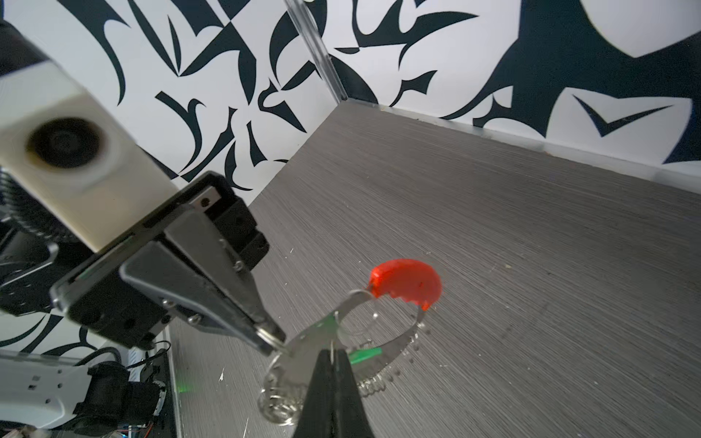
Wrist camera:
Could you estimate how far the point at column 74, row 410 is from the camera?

approx. 36.1 centimeters

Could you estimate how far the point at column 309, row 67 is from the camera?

approx. 66.4 centimeters

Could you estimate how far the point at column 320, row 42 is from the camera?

approx. 61.8 centimeters

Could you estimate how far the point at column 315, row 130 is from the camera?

approx. 68.4 centimeters

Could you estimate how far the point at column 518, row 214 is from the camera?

approx. 33.6 centimeters

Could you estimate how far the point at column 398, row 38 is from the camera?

approx. 44.7 centimeters

